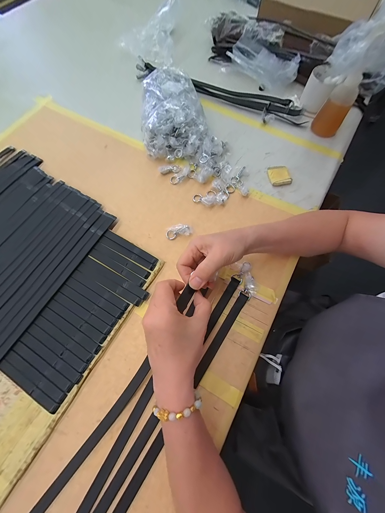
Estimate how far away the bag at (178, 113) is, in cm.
50.0
